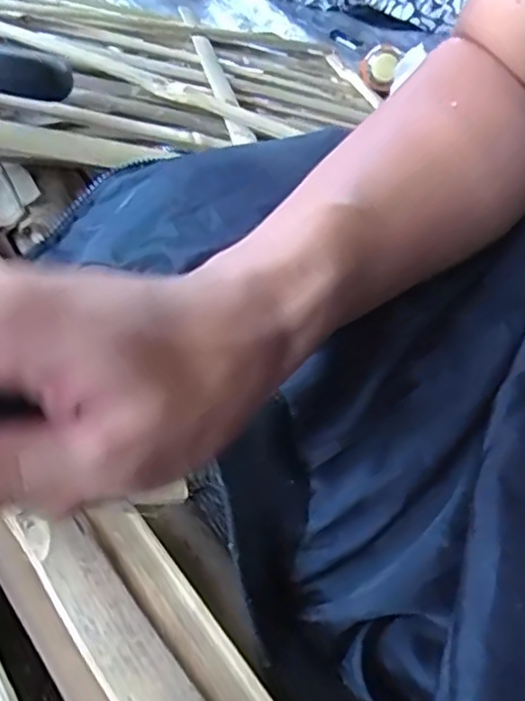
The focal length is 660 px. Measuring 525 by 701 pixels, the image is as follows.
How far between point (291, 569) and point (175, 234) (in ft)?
0.561

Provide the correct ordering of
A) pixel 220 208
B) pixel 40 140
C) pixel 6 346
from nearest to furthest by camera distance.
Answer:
1. pixel 6 346
2. pixel 220 208
3. pixel 40 140

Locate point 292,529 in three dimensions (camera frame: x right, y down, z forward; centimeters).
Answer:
(1.3, 7.9, 29.6)

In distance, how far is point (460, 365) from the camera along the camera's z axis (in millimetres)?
291

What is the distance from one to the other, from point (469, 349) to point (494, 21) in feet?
0.510

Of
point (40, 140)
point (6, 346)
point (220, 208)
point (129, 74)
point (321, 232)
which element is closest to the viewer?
point (6, 346)

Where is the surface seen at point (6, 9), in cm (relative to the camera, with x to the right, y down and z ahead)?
(-25.4, -33.8, 62.0)

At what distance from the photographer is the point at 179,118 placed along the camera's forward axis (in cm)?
56.4

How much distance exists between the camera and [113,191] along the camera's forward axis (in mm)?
396

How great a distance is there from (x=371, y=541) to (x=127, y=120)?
401mm

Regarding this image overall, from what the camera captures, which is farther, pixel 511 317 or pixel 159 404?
pixel 511 317

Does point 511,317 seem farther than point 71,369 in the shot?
Yes

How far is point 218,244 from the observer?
321 millimetres

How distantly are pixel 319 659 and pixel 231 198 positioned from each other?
8.68 inches

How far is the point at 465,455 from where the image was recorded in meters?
0.292

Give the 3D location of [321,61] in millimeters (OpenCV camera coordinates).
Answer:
(81, -395, 883)

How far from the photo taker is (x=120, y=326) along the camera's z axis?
17.3cm

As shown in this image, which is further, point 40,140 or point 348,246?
point 40,140

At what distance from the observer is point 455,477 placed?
0.954ft

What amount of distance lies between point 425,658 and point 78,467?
0.189 m

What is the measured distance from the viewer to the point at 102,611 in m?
0.257

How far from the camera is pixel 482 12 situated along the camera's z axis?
31.4cm

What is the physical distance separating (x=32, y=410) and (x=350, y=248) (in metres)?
0.126
